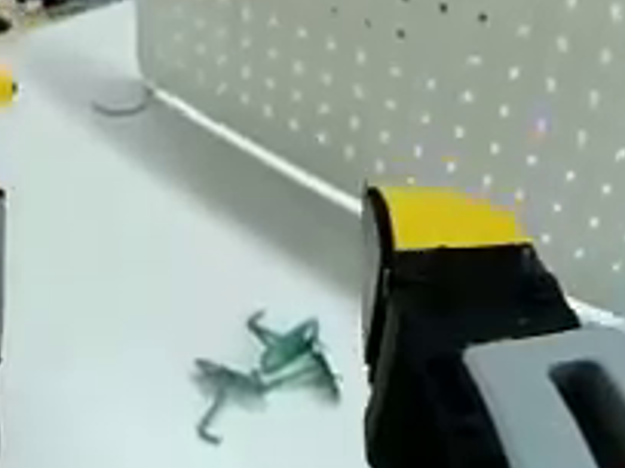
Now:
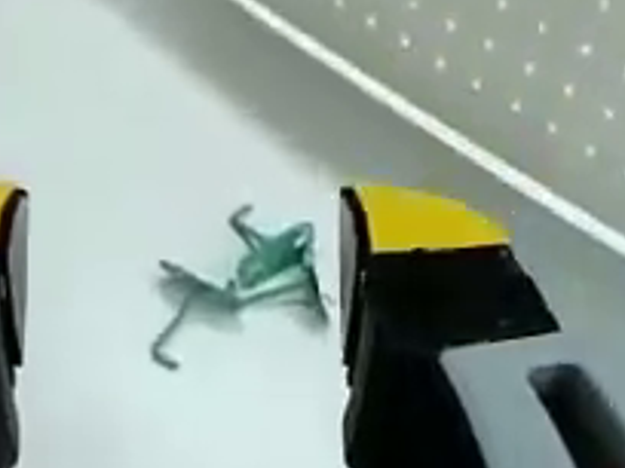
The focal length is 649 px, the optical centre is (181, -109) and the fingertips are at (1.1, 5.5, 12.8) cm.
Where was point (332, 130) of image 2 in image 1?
[326, 247]
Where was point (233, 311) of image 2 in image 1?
[259, 394]
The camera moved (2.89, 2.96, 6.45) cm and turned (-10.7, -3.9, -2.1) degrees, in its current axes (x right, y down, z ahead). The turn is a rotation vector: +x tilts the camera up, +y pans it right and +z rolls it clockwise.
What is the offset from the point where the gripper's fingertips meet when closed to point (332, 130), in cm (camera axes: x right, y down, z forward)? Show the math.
Match in image 1: (326, 247)
Lens distortion: too large to triangulate
Depth: about 35.1 cm
Right of the camera: about 8.7 cm
Down from the camera: about 13.9 cm
From the fingertips = (right, down, depth) - fingertips = (8.7, 13.9, 35.1) - (1.1, 5.5, 12.8) = (7.6, 8.4, 22.3) cm
Is that point where the fingertips would close? no
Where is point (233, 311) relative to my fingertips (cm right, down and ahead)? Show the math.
Match in image 1: (259, 394)
Lens distortion: too large to triangulate
Depth: about 24.3 cm
Right of the camera: about 2.3 cm
Down from the camera: about 18.7 cm
From the fingertips = (right, down, depth) - fingertips = (2.3, 18.7, 24.3) - (1.1, 5.5, 12.8) = (1.2, 13.2, 11.5) cm
Is that point where the fingertips would close? no
